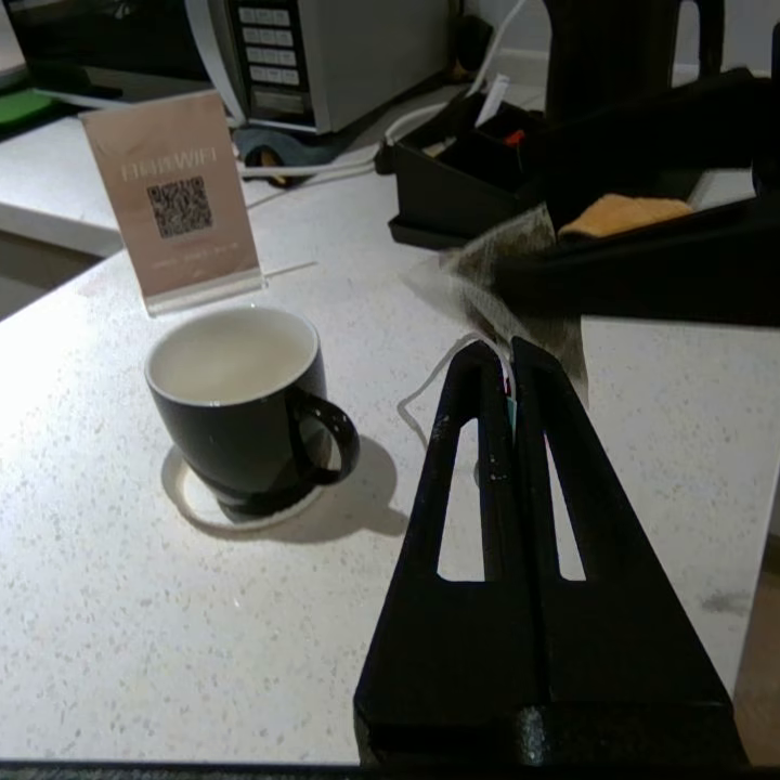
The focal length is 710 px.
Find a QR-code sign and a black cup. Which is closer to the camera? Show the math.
QR-code sign: pixel (179, 198), depth ≈ 55.1 cm
Black cup: pixel (232, 372), depth ≈ 40.0 cm
Compare the depths: 40.0 < 55.1
Closer: black cup
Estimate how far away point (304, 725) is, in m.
0.315
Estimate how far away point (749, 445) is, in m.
0.441
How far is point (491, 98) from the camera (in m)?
0.685
